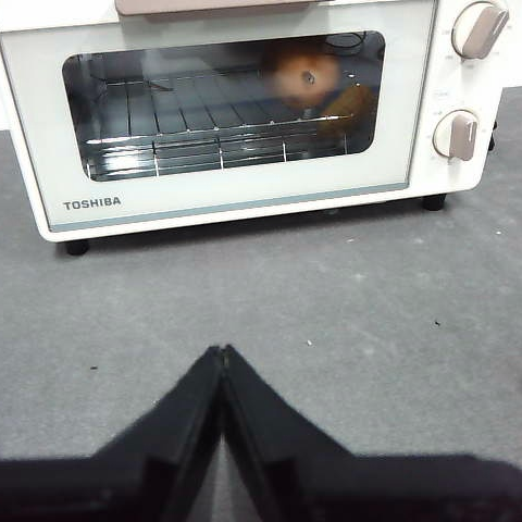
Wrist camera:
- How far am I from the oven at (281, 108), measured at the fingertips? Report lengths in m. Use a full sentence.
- From the end effector fingertips to the oven at (281, 108) it is 0.274 m.
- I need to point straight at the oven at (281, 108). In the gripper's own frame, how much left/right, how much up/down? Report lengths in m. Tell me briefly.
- Shift 0.043 m to the right and 0.050 m up.
